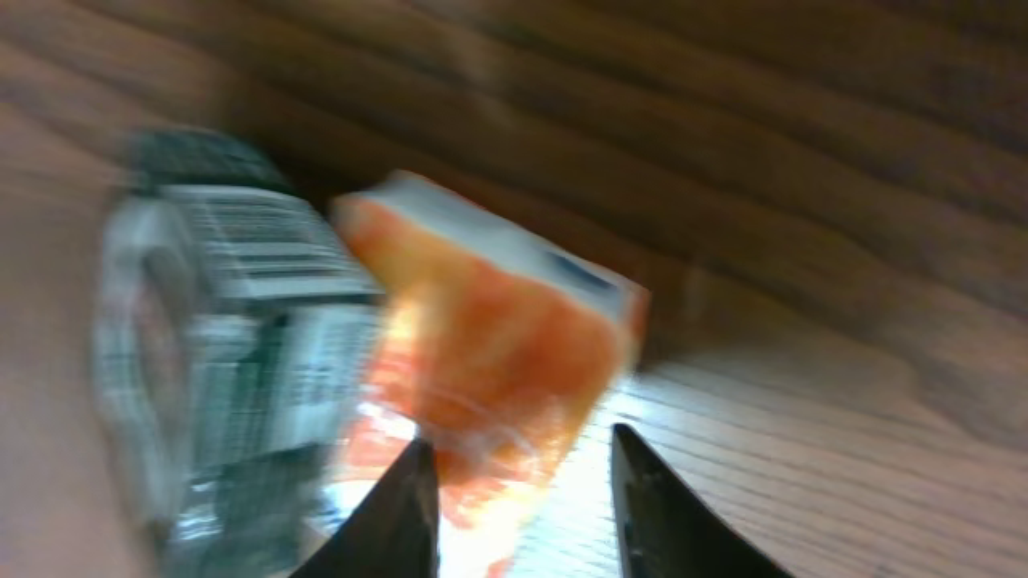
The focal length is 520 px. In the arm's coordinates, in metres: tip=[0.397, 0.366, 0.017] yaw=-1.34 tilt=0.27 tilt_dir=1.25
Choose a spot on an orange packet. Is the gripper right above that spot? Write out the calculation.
Orange packet: pixel (489, 347)
Where the gripper would land: (508, 478)
Gap right in the image ≈ -0.003 m
Gap up in the image ≈ 0.026 m
Image right, in the arm's axes = (cos(yaw), sin(yaw)) = (cos(-1.34), sin(-1.34)) = (0.229, -0.973)
Image up, in the arm's axes = (-sin(yaw), cos(yaw)) = (0.973, 0.229)
Move = gap right * image right + gap up * image up = -0.003 * (0.229, -0.973) + 0.026 * (0.973, 0.229) = (0.025, 0.009) m
Goal = tip + move = (0.397, 0.366) + (0.025, 0.009) = (0.422, 0.375) m
Length of the move = sqrt(0.025^2 + 0.009^2) = 0.027 m
Lined up (within 0.02 m)? 0.027 >= 0.02, so no
